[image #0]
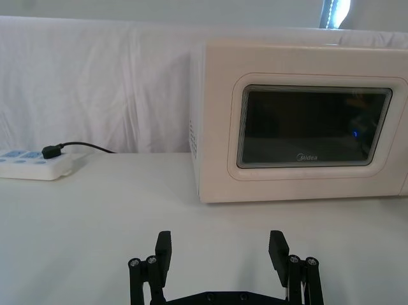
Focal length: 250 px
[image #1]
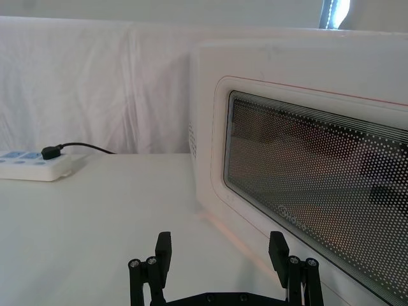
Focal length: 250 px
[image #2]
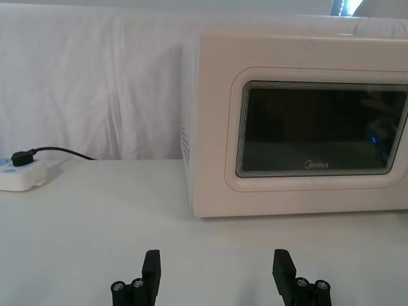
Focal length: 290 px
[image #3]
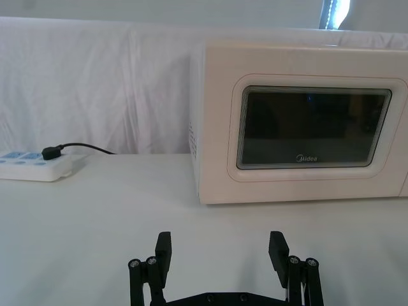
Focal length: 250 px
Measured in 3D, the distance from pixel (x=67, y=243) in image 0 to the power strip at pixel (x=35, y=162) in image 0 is 22.8 cm.
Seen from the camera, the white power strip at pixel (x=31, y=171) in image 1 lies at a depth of 46.7 cm.
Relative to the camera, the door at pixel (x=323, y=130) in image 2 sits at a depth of 37.7 cm.
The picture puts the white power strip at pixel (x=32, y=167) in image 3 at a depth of 46.5 cm.
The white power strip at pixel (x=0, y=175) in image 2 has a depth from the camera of 46.1 cm.
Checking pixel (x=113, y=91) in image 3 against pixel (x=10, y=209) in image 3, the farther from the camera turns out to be pixel (x=113, y=91) in image 3.
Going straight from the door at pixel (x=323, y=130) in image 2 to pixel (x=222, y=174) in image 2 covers 14.2 cm.
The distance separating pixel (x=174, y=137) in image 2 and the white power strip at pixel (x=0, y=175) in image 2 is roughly 35.0 cm.
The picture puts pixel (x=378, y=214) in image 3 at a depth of 40.3 cm.
